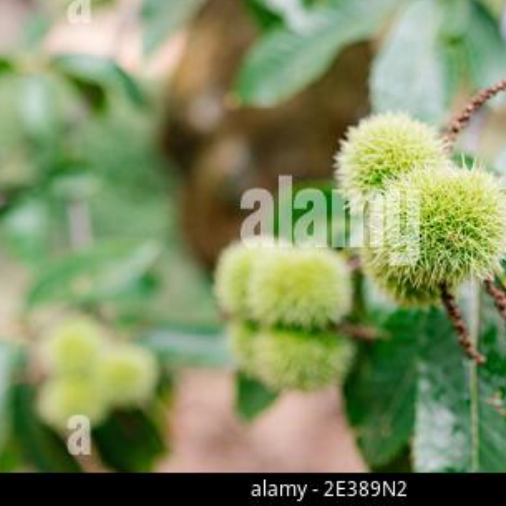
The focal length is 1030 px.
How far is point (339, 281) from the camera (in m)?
0.48
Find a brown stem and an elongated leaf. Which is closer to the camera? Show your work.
Brown stem: at (460, 325), depth ≈ 40.1 cm
Elongated leaf: at (471, 398), depth ≈ 45.5 cm
Depths: 40.1 < 45.5
Closer to the camera: brown stem
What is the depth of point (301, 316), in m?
0.48
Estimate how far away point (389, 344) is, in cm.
50.5
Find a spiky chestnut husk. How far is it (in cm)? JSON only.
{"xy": [440, 234], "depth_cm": 36.9}
